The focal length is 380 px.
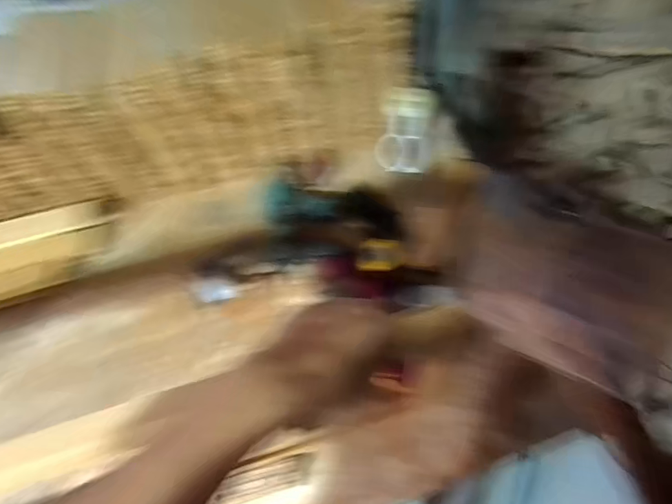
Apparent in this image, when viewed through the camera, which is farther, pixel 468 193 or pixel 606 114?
pixel 606 114

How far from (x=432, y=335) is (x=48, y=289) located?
0.942 m

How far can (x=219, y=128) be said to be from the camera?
896 mm

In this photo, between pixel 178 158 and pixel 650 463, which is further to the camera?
pixel 178 158

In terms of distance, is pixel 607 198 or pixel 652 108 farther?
pixel 607 198

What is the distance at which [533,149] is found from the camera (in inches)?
60.44

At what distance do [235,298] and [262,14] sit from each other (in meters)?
0.579

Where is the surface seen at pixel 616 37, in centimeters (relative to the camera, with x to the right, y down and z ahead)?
(93.7, -71.4, 119.3)

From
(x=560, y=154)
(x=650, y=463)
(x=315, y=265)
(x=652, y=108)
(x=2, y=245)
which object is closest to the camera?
(x=650, y=463)

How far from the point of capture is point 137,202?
1005 mm

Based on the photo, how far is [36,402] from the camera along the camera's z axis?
80.8 centimetres

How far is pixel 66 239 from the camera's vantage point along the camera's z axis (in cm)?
95.0

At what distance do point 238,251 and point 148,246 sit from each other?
0.269 m

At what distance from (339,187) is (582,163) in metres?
1.019

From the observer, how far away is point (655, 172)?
1136mm

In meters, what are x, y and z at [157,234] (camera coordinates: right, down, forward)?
(-0.418, -0.042, 0.958)

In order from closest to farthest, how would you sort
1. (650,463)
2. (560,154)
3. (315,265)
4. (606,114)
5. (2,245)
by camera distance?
(650,463), (315,265), (2,245), (606,114), (560,154)

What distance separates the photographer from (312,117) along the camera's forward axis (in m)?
0.950

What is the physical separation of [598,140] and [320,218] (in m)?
1.080

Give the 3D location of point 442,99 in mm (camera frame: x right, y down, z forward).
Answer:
(328, -462, 1140)

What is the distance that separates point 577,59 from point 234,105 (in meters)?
1.260

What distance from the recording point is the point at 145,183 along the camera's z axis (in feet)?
3.230

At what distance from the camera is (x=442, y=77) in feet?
3.703
